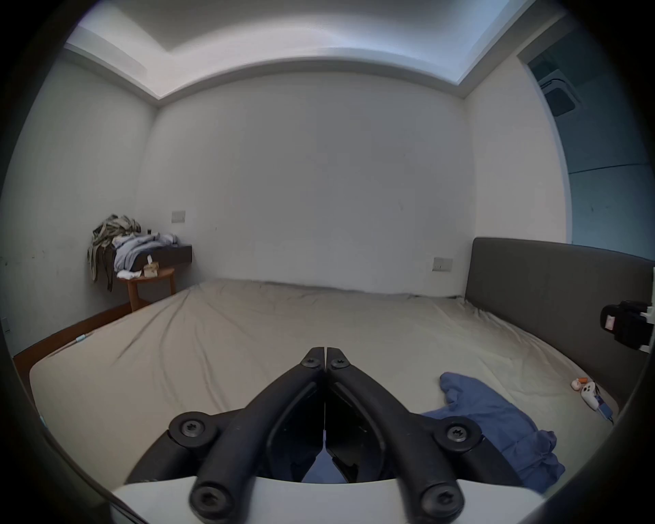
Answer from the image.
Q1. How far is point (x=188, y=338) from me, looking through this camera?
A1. 0.55 m.

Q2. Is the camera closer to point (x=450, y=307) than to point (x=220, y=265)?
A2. Yes.

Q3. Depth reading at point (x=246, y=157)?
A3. 1.27 m.

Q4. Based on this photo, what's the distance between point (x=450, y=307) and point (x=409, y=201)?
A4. 0.80 m.

